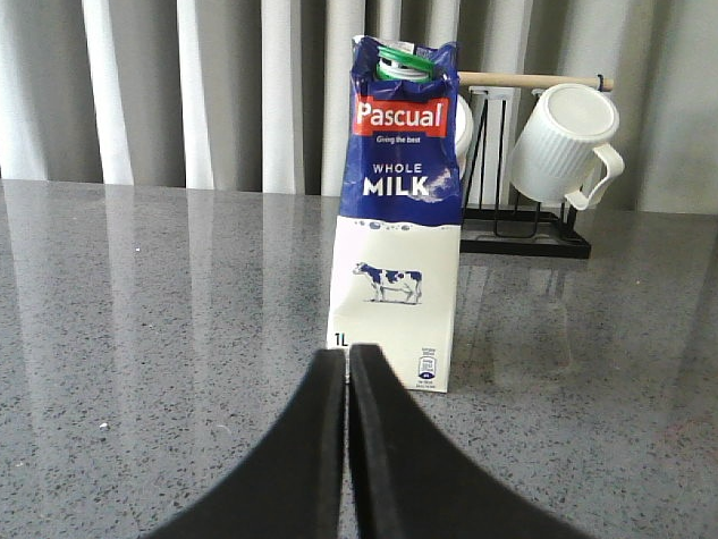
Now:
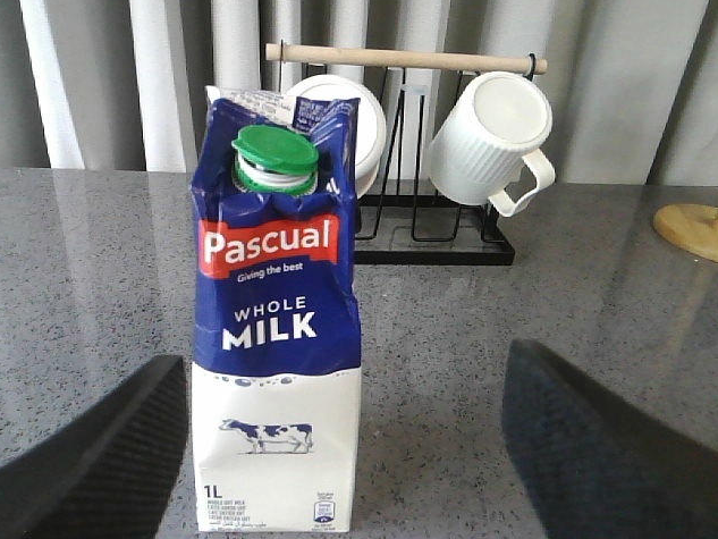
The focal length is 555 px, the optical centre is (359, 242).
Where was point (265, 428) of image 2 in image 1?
[387, 273]
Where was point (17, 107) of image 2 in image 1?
[167, 140]
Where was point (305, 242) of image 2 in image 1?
[423, 121]
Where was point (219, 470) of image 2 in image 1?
[348, 317]
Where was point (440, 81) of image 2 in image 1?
[519, 108]
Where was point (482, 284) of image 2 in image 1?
[560, 268]
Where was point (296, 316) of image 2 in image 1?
[414, 178]
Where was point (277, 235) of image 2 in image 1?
[404, 113]
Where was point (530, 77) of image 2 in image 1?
[599, 90]
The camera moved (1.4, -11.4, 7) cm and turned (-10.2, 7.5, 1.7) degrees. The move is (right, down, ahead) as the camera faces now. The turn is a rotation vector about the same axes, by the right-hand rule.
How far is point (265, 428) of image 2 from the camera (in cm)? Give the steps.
In image 1: (387, 273)
Lens distortion: small
Without the rotation = (387, 273) rotated by (10.2, -7.5, -1.7) degrees = (313, 174)
Parallax in y = 174 - 428 = -254 px
Pixels from centre = 174 - 242 = -68 px
Depth = (focal length * move down - pixels from centre * move ahead) / parallax = (555 * (-11.4) - (-68) * 7) / (-254) = (-6327 - (-476)) / (-254) = -5851 / (-254) = 23.0 cm
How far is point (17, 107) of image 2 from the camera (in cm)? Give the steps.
In image 1: (167, 140)
Lens distortion: small
Without the rotation = (167, 140) rotated by (10.2, -7.5, -1.7) degrees = (64, 31)
Parallax in y = 31 - 107 = -76 px
Pixels from centre = 31 - 242 = -211 px
Depth = (focal length * move down - pixels from centre * move ahead) / parallax = (555 * (-11.4) - (-211) * 7) / (-76) = (-6327 - (-1477)) / (-76) = -4850 / (-76) = 63.8 cm
